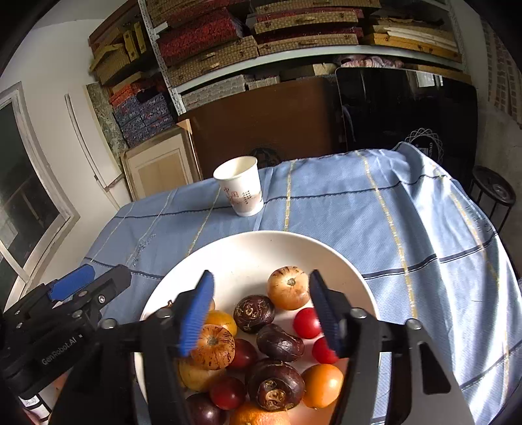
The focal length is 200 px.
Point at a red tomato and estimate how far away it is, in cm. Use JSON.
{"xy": [307, 325], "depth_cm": 15.4}
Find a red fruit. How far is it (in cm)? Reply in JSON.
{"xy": [245, 356], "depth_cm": 14.6}
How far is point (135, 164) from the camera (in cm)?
120.0
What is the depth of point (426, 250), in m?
0.18
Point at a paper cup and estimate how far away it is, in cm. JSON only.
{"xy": [238, 176], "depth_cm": 28.8}
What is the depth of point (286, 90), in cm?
87.6
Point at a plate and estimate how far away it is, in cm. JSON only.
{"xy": [241, 262], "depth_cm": 25.5}
